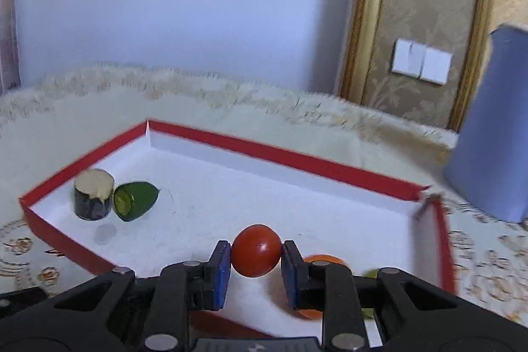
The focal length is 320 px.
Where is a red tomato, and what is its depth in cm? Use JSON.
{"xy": [255, 250], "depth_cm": 12.9}
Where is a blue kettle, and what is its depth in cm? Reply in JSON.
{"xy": [503, 162], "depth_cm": 28.8}
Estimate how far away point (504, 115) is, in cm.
27.9
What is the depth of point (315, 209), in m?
0.287
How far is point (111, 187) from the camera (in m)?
0.240
